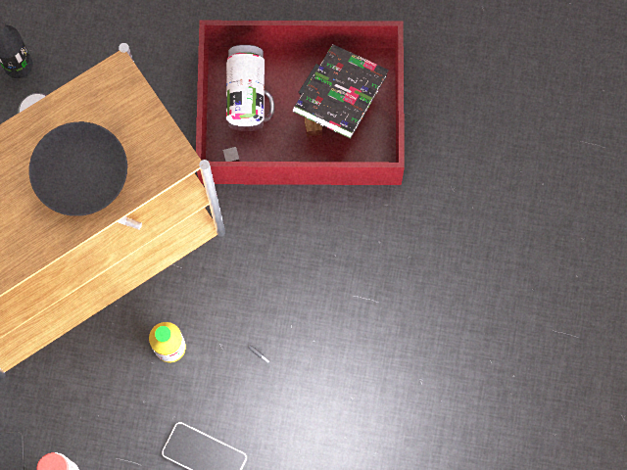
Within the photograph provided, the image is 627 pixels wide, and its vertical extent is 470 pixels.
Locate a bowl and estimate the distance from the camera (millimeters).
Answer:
[77,168], 2675 millimeters

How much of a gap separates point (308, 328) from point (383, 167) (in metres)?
0.345

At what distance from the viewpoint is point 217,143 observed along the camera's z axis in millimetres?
3162

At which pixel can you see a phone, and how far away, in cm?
(201,450), 300.3 cm

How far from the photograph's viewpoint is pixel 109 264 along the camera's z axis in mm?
2866

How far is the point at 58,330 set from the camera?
10.049ft

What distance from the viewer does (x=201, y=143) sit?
9.971ft

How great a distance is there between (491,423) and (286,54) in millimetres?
848

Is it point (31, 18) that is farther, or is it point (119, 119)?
point (31, 18)

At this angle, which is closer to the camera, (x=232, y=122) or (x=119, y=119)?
(x=119, y=119)

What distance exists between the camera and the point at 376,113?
3.176 meters

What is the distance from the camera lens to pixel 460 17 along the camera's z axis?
127.17 inches

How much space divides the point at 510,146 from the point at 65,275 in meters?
0.930

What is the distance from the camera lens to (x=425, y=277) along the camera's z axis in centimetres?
309.3

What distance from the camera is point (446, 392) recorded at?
9.962ft

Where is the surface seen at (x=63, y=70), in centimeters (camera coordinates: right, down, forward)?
(-50.8, -33.5, 320.6)

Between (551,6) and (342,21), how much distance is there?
0.452m

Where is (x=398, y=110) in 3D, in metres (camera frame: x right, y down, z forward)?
(0.164, -0.242, 3.064)
